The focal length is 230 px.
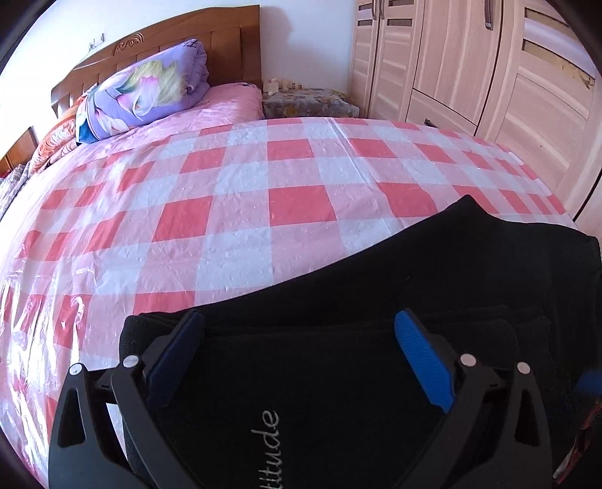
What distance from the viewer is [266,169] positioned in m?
0.254

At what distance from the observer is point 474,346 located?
9.1 centimetres

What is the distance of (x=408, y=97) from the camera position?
795 millimetres

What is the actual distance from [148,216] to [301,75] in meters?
1.625

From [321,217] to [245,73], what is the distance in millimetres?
1476

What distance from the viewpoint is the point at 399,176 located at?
25.1cm

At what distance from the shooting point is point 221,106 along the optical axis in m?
0.797

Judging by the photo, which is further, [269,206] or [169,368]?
[269,206]

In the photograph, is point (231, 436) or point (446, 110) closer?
point (231, 436)

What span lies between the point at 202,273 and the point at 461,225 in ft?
0.673

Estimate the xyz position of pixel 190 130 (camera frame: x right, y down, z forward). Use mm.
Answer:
(-353, -381, 630)

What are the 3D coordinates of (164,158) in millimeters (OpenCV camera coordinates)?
(-198, -131, 285)

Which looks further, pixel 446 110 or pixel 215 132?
pixel 446 110

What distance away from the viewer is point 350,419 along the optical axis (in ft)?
0.268

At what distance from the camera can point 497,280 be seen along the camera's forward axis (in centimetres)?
13.2

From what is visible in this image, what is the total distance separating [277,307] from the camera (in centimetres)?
12.3

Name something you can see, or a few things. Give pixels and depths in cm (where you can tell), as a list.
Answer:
- light wooden wardrobe [489,75]
- black pants [376,301]: 12.5 cm
- bed [226,226]: 19.7 cm
- wooden headboard [224,50]
- purple rolled quilt [151,87]: 64.5 cm
